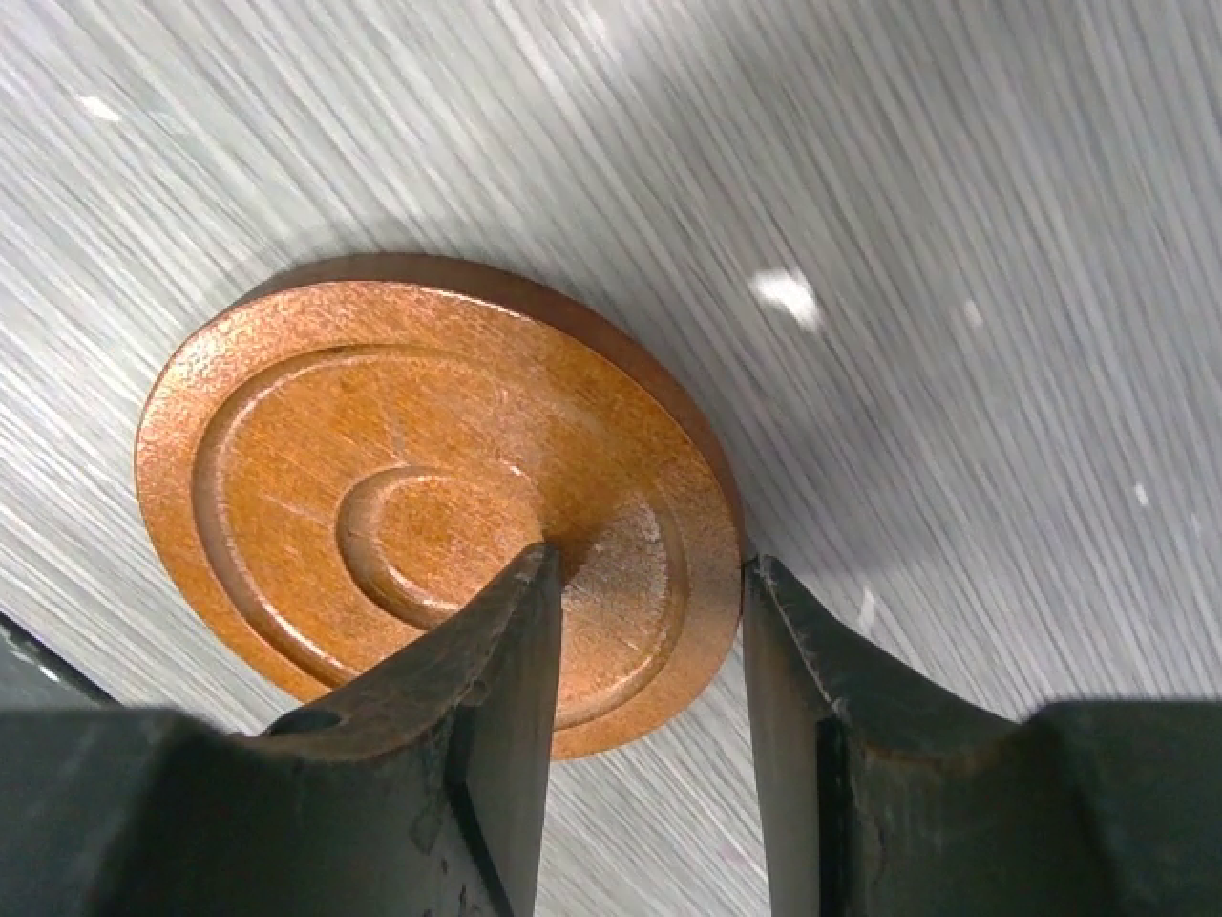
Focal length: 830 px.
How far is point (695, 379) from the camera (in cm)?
13.3
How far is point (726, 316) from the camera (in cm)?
12.6
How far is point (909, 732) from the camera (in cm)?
7.0
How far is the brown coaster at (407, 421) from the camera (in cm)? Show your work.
Real size ≈ 10.4 cm
Edge pixels: (139, 424), (739, 561)
Size in the image = √((739 − 139)² + (561 − 424)²) = 615 px
Distance = focal length × real size / size in the image = 830 × 10.4 / 615 = 14.0 cm
